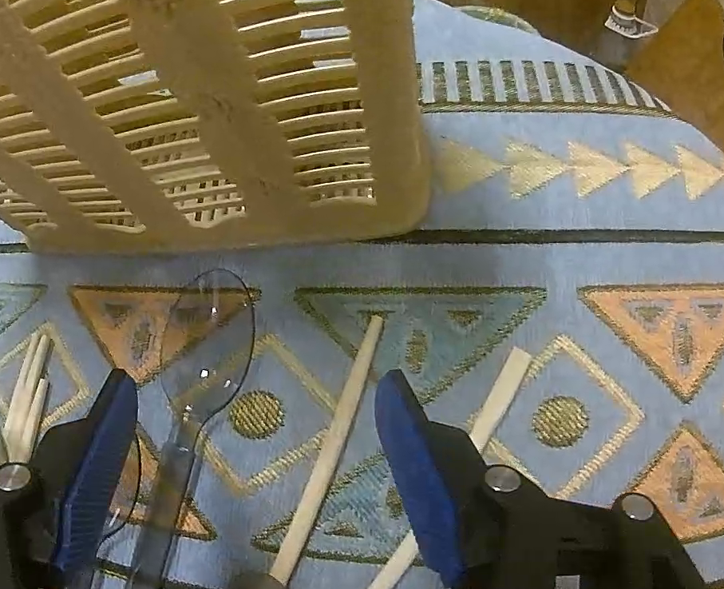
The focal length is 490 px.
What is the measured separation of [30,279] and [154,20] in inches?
6.41

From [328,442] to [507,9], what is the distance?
3.314ft

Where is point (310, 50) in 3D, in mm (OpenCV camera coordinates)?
(-9, -53, 98)

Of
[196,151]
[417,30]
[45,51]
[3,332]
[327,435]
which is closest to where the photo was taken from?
[45,51]

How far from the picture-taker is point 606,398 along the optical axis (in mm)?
150

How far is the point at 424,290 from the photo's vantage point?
17.0 cm

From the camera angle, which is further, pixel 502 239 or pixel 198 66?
pixel 502 239

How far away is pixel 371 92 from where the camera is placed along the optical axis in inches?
4.49

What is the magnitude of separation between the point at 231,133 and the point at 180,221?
54 mm

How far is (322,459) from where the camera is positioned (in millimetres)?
152

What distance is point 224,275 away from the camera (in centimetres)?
18.0

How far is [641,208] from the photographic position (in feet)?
0.561

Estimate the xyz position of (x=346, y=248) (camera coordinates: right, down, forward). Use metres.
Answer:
(-0.005, -0.016, 0.179)

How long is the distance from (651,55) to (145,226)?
85.7 cm

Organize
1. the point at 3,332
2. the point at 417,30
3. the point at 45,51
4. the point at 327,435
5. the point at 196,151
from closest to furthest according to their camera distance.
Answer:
the point at 45,51
the point at 196,151
the point at 327,435
the point at 3,332
the point at 417,30

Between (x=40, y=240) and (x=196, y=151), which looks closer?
(x=196, y=151)

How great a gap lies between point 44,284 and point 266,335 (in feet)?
0.364

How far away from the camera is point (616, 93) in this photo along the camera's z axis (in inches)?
7.49

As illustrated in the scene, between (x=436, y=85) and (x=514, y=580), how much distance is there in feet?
0.630

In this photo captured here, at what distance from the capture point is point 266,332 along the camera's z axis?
17.1cm

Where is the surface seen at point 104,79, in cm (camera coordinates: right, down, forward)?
(-5.9, -5.1, 9.6)

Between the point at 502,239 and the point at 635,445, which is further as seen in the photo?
the point at 502,239

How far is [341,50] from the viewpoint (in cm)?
10.0
